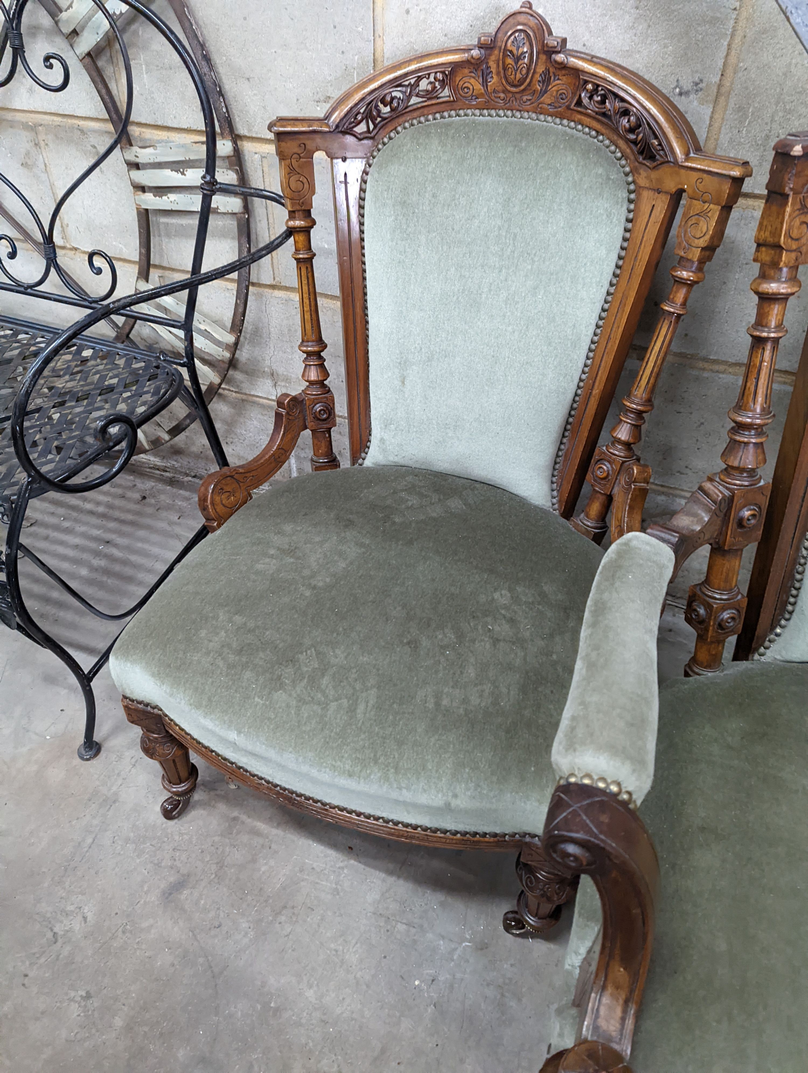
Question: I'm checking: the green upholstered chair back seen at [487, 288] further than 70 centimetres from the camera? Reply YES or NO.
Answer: YES

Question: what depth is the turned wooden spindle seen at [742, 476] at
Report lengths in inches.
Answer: 42 inches

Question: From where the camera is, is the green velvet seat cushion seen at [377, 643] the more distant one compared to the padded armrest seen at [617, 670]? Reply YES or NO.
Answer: YES

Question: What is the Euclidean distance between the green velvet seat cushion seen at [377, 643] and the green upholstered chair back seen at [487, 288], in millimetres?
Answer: 444 millimetres

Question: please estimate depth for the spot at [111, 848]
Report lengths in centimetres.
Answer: 134 centimetres

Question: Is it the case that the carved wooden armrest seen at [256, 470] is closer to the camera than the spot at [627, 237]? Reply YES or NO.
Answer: NO

